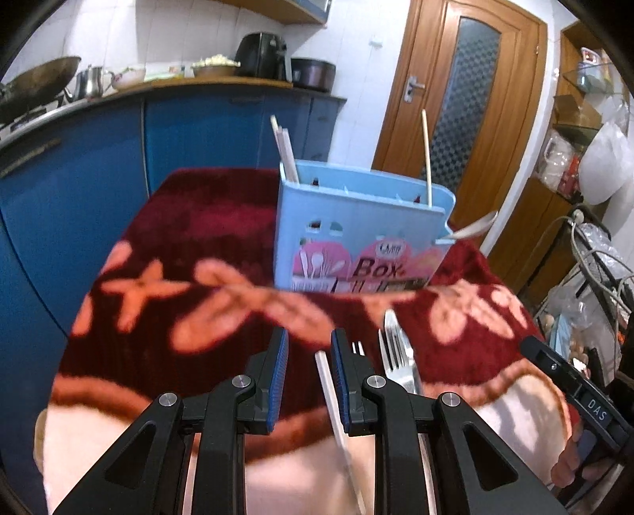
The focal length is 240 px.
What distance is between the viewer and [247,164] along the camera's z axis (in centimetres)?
81.3

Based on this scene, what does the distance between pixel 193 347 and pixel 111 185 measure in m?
0.48

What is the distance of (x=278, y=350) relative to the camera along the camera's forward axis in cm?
10.1

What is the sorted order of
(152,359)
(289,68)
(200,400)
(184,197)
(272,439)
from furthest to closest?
(289,68), (184,197), (152,359), (272,439), (200,400)

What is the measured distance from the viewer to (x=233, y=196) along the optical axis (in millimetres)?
359

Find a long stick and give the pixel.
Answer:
[426, 155]

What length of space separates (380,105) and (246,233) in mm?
1373

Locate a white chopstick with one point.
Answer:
(331, 396)

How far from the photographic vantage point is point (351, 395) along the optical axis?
74 mm

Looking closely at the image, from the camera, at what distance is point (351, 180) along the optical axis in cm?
23.0

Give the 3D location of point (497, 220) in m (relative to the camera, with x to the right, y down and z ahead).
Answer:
(1.162, -0.315, 1.180)

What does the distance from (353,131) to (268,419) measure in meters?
1.59

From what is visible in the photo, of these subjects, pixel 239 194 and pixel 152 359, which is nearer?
pixel 152 359

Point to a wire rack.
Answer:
[587,285]

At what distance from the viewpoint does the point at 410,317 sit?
23.0cm

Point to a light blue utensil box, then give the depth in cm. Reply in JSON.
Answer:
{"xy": [357, 234], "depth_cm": 19.8}

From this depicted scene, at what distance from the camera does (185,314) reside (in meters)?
0.19

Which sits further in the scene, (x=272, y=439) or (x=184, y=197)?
(x=184, y=197)

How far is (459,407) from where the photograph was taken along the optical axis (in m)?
0.06

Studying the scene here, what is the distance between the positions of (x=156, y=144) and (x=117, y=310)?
1.576 feet

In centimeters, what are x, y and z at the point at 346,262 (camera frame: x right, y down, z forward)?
(3.1, -0.8, 21.8)
